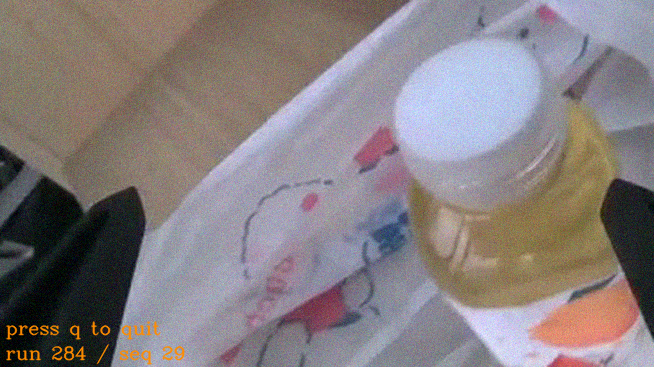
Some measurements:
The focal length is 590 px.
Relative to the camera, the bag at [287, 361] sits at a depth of 30 cm.
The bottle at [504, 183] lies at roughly 14 cm from the camera.
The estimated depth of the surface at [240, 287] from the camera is 31 cm.
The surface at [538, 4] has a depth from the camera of 29 cm.
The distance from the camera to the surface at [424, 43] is 30 cm.
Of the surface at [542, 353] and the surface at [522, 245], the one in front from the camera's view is the surface at [522, 245].
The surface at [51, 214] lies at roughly 154 cm from the camera.
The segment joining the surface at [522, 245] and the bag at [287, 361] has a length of 18 cm.
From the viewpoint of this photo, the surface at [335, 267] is 31 cm away.
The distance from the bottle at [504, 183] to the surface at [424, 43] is 17 cm.
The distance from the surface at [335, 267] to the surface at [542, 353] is 14 cm.
